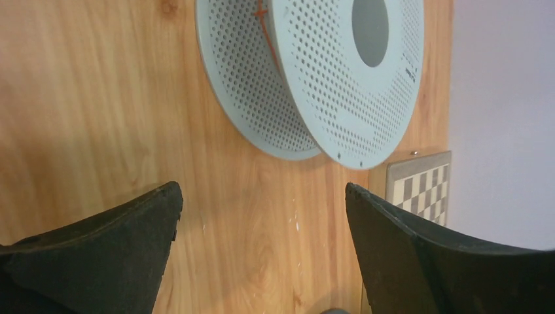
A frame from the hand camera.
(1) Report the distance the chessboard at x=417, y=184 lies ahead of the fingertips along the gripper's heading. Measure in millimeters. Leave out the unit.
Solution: 146
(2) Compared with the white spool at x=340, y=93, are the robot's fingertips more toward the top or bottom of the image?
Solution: bottom
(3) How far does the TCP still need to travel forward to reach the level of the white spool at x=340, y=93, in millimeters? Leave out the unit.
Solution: 53
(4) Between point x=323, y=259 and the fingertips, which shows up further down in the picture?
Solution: point x=323, y=259
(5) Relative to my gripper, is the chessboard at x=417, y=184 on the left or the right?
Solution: right
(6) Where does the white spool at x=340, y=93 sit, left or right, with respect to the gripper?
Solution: right
